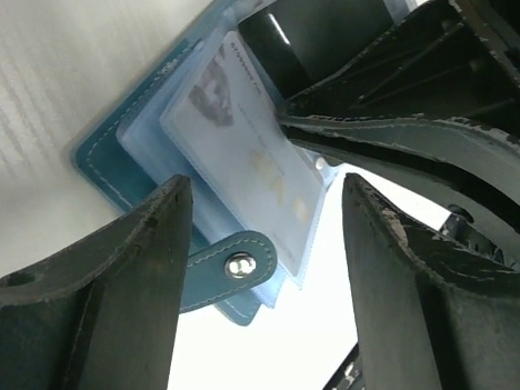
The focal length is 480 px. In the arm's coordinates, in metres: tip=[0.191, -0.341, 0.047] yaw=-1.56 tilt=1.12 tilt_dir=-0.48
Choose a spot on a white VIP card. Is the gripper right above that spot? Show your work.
White VIP card: at (259, 171)
Where the gripper would land: (217, 181)
Gap right in the image ≈ 0.023 m
Gap up in the image ≈ 0.002 m
Image right, in the arm's axes = (cos(yaw), sin(yaw)) = (cos(-1.56), sin(-1.56)) = (0.011, -1.000)
Image up, in the arm's axes = (-sin(yaw), cos(yaw)) = (1.000, 0.011)
Move = gap right * image right + gap up * image up = 0.023 * (0.011, -1.000) + 0.002 * (1.000, 0.011) = (0.002, -0.023) m
Target = tip + move = (0.191, -0.341) + (0.002, -0.023) = (0.193, -0.364) m
Length of the move = sqrt(0.002^2 + (-0.023)^2) = 0.023 m
Lined up (within 0.02 m)? 0.023 >= 0.02, so no
